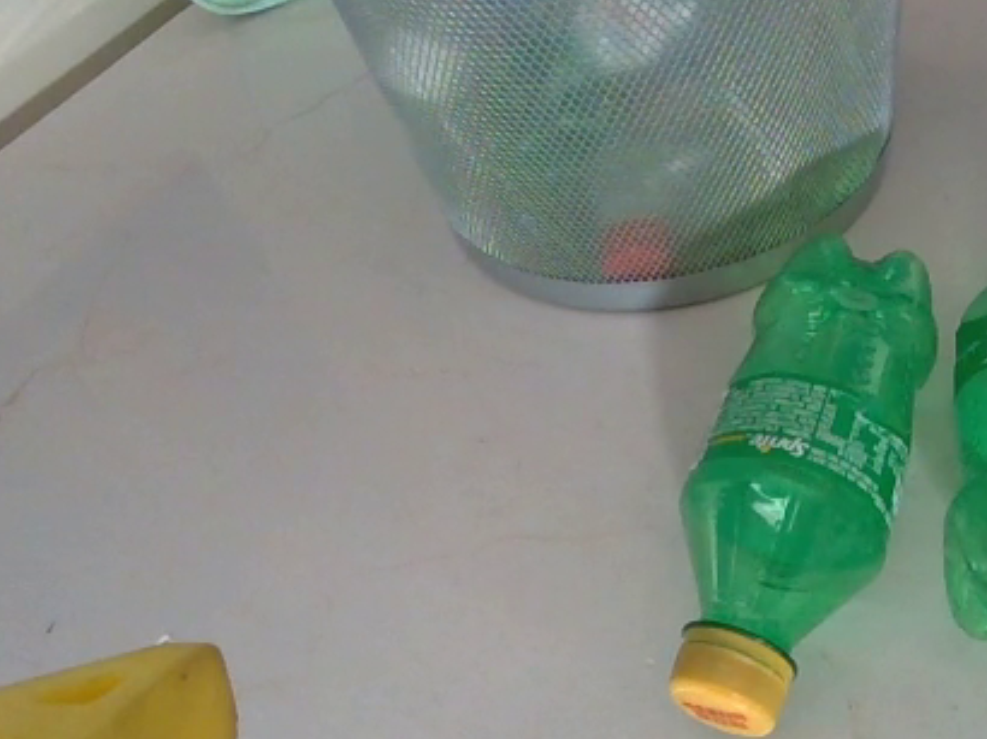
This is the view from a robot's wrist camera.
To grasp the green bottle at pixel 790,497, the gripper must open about 5.6cm.
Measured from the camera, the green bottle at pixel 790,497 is 25.5cm away.
